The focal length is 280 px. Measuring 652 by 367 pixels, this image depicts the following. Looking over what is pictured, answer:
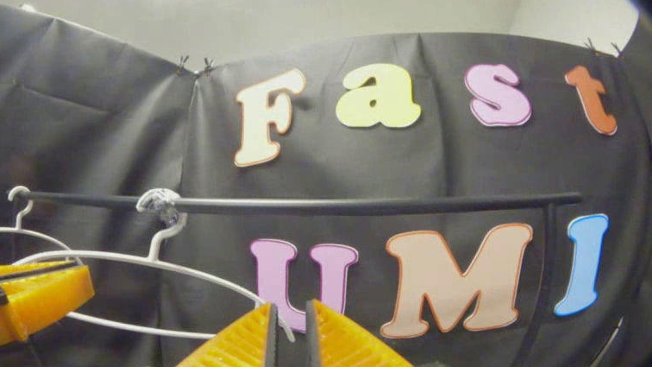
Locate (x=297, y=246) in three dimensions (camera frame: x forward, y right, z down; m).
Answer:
(0.669, -0.070, 0.179)

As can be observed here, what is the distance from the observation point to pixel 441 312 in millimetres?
514

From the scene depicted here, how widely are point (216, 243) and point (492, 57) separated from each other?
111.0cm

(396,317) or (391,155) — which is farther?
(391,155)

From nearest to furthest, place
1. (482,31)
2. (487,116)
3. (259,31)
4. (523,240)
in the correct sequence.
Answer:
(523,240)
(487,116)
(482,31)
(259,31)

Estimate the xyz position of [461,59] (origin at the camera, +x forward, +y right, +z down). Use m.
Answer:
(0.724, 0.452, -0.448)

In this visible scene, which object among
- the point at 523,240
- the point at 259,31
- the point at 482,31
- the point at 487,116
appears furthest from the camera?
the point at 259,31

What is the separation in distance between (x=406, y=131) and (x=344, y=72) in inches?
12.89

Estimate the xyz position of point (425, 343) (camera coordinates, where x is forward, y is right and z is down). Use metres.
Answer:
(0.505, 0.246, 0.411)

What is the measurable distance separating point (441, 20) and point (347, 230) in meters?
0.959

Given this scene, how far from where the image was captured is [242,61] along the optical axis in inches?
40.47

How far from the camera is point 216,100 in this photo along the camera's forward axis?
97.5 cm

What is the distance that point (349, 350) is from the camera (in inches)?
3.32

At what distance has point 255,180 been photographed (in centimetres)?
78.2

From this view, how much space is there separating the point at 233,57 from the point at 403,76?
2.686ft

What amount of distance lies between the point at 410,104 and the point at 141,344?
3.716 feet

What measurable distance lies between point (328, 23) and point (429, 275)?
3.543 ft

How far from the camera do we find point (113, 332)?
48.2 cm

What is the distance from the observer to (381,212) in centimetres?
26.0

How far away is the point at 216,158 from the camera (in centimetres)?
86.1

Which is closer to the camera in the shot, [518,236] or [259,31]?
[518,236]

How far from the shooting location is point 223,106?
94.6 cm

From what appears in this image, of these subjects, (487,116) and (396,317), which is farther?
(487,116)
